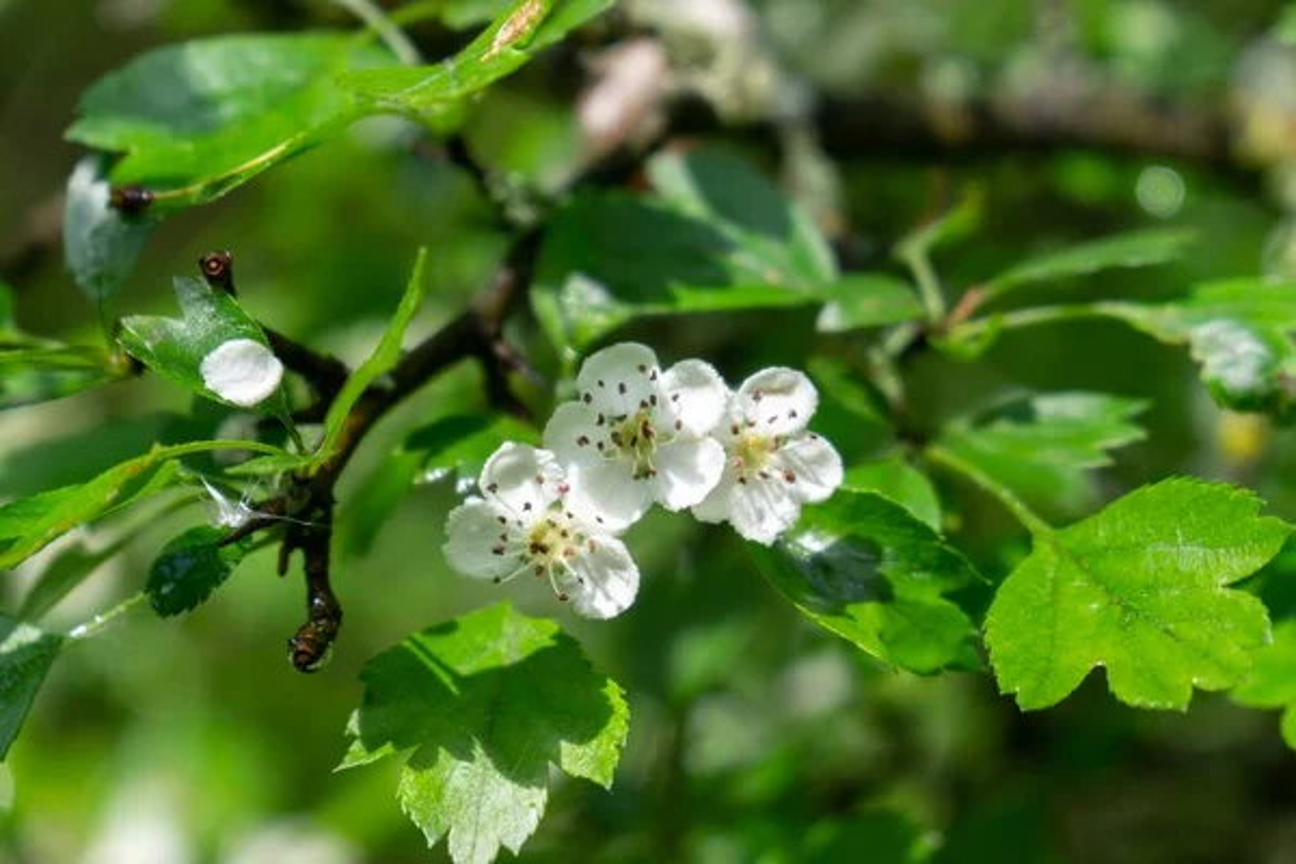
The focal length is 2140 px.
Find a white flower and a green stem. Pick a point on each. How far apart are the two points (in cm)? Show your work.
White flower: at (541, 534), depth ≈ 18.3 cm
Green stem: at (992, 489), depth ≈ 19.8 cm
Offset in the image plane ≈ 4.1 cm
Depth offset = 19.8 − 18.3 = 1.5 cm
Straight-line distance = √(offset in the image plane² + depth offset²) = √(4.1² + 1.5²) = 4.4 cm
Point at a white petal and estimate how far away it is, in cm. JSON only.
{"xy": [608, 495], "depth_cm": 18.2}
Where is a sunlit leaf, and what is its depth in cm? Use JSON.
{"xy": [1137, 599], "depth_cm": 17.9}
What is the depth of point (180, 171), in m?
0.201
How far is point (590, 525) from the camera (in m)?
0.182
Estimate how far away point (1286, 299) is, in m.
0.204
